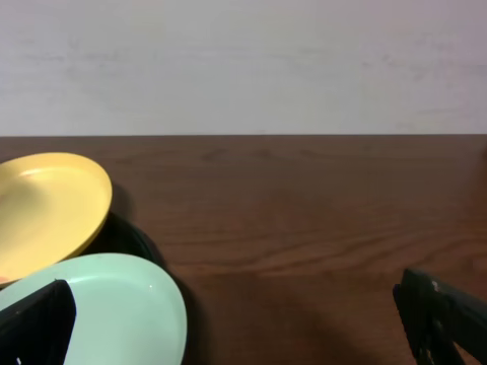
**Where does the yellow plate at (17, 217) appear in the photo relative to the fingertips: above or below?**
above

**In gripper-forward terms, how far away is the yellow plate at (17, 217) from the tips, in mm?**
236 mm

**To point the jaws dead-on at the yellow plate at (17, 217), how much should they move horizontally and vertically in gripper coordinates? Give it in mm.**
left by 230 mm / down by 114 mm

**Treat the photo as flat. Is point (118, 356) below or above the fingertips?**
below

